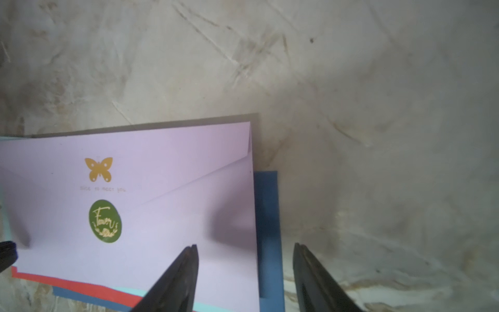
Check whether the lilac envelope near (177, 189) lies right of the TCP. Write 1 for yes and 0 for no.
0

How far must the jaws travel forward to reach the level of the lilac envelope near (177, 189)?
Approximately 0.029 metres.

